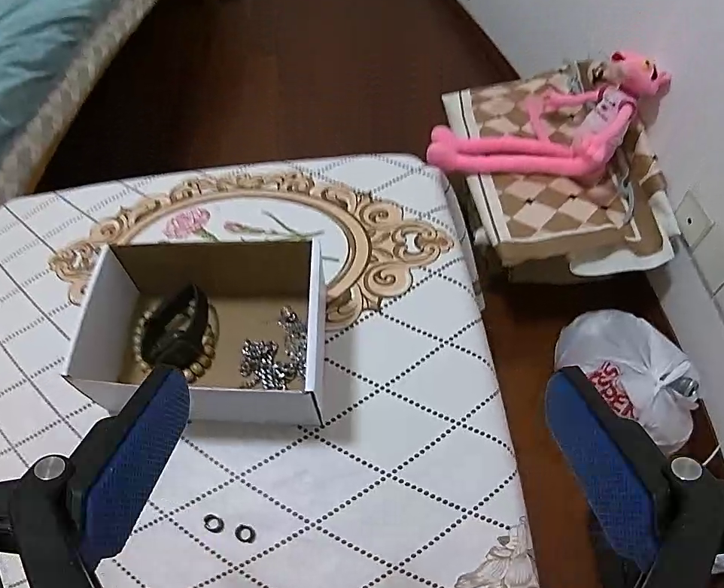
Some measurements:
Operator: Find which of pixel 363,28 and pixel 114,269 lies farther from the camera.
1) pixel 363,28 2) pixel 114,269
Robot: 1) pixel 363,28
Operator: What's the length of the vector from pixel 643,468 to pixel 363,28?
1) 1.048 meters 2) 1.877 meters
Robot: 2) 1.877 meters
Operator: What distance is there between pixel 114,269 and pixel 317,277?
1) 0.455 meters 2) 0.176 meters 3) 0.283 meters
Robot: 2) 0.176 meters
